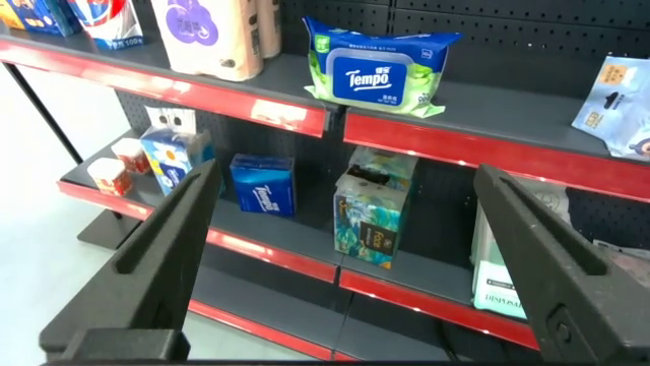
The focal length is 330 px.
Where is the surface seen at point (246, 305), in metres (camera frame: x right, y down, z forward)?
(-0.251, 0.386, 1.107)

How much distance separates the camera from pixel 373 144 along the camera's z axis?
469 mm

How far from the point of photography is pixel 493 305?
2.103 ft

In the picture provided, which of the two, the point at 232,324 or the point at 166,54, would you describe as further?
the point at 232,324

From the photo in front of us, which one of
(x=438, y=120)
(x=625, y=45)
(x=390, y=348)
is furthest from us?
(x=390, y=348)

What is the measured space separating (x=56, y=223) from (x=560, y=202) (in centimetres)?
238.1

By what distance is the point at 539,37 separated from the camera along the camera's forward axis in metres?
0.59

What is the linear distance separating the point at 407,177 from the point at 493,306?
11.68 inches

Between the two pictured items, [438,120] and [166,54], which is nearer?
[438,120]

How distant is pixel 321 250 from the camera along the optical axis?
2.563ft

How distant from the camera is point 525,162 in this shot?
0.41 meters

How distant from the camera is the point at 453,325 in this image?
100.3cm

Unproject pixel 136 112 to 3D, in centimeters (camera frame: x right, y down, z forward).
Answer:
(-62.3, -25.5, 112.2)

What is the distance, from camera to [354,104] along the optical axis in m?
0.46

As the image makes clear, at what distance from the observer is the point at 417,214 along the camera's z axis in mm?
856

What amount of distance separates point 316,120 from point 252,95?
0.11 meters

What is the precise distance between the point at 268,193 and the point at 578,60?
670 millimetres

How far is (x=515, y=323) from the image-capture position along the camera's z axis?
632 mm

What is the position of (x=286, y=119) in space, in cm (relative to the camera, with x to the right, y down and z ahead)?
(-5.2, -10.1, 49.2)

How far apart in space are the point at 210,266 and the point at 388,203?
84.6 centimetres

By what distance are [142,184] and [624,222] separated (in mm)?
1249

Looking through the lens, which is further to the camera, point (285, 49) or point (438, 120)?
point (285, 49)

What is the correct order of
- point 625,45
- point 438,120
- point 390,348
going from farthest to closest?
point 390,348
point 625,45
point 438,120
